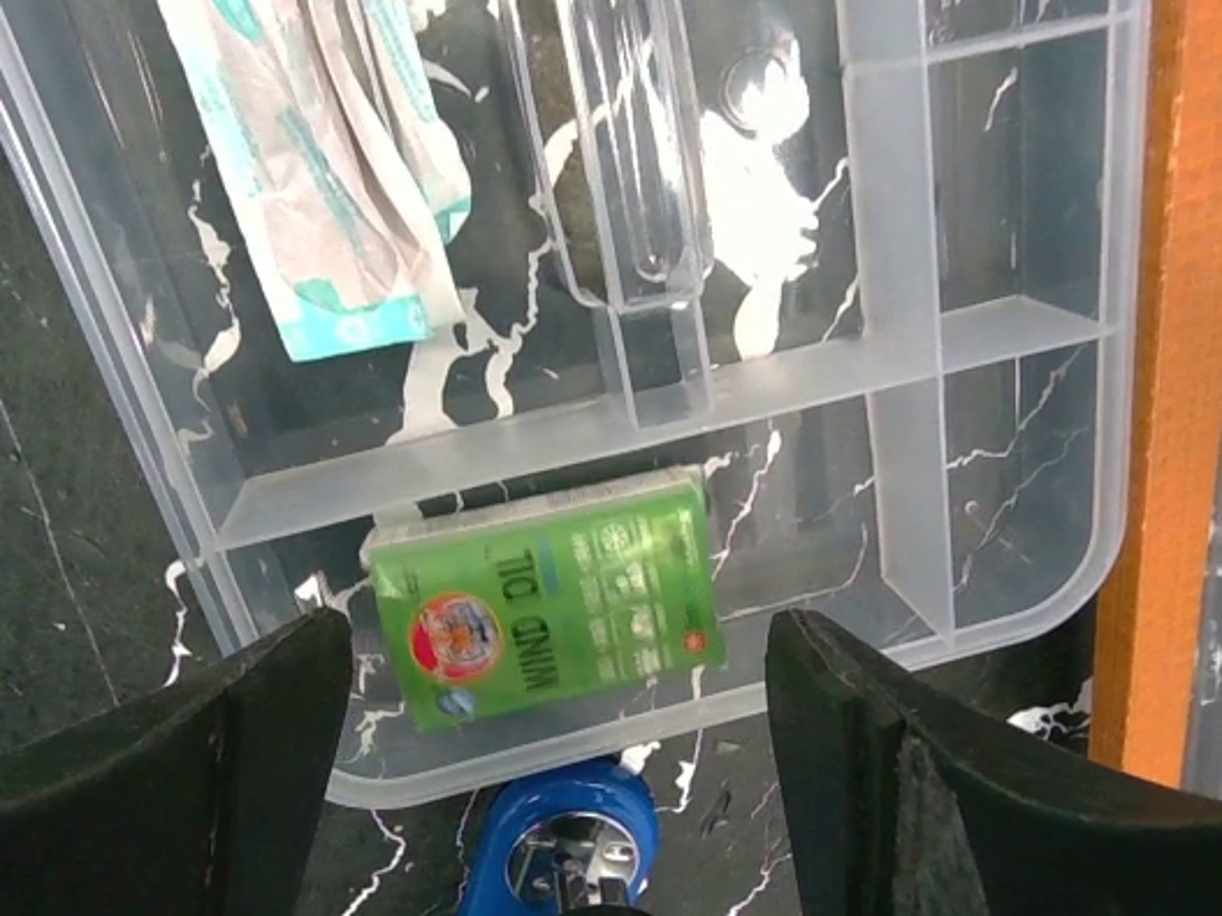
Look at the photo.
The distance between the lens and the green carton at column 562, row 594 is 15.1 cm.
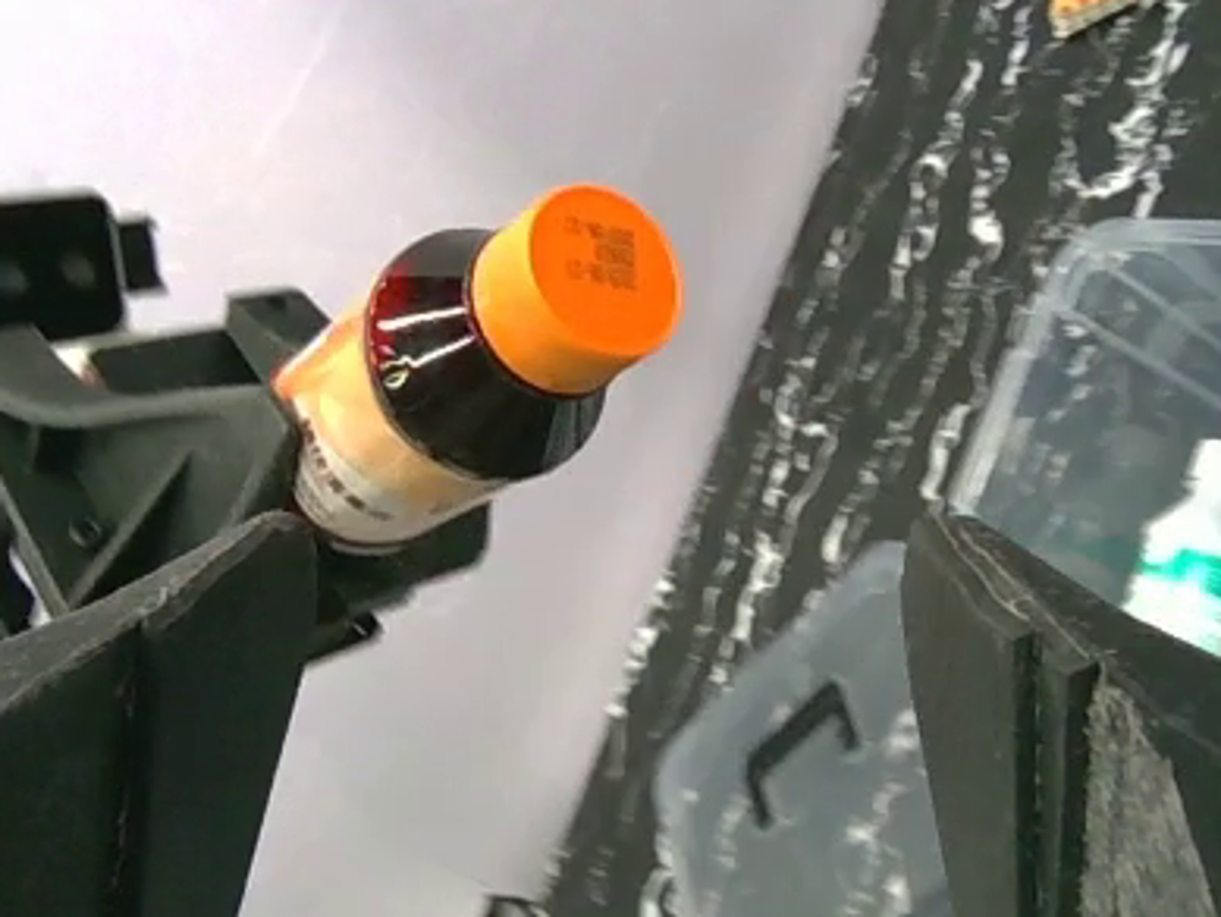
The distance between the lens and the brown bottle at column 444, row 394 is 19.1 cm.
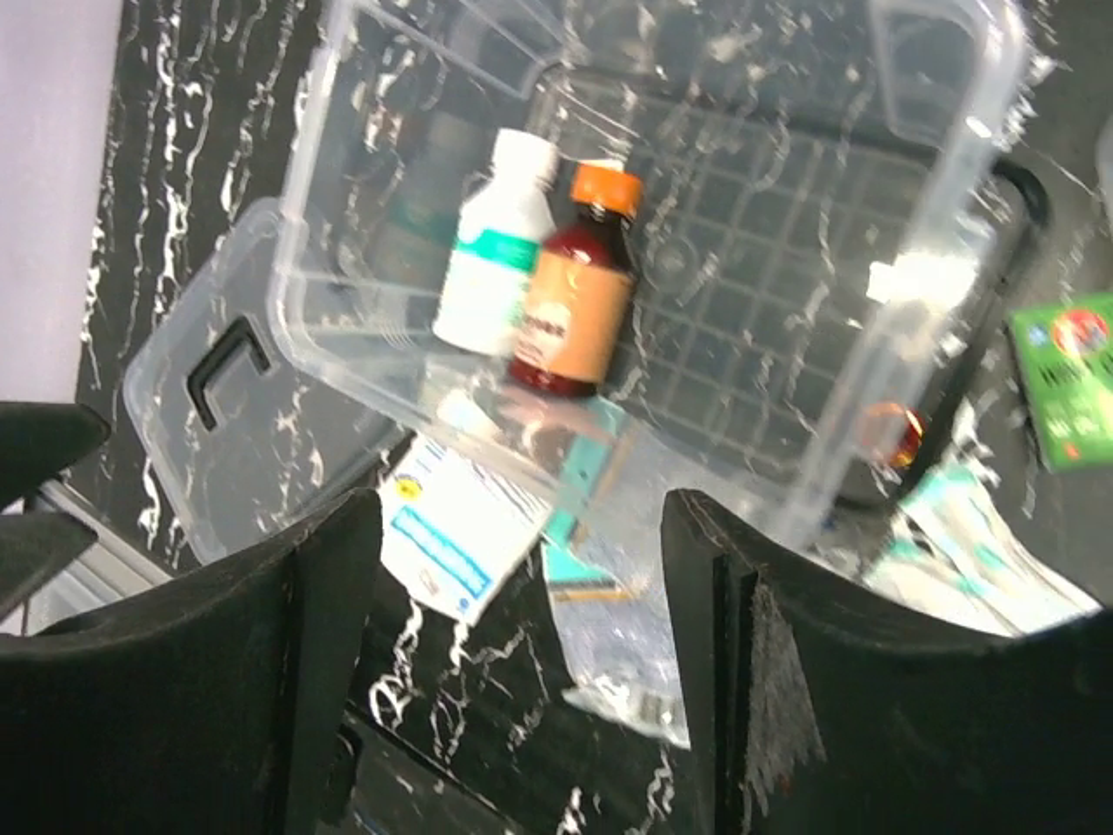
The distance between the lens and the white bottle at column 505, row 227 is 30.4 cm.
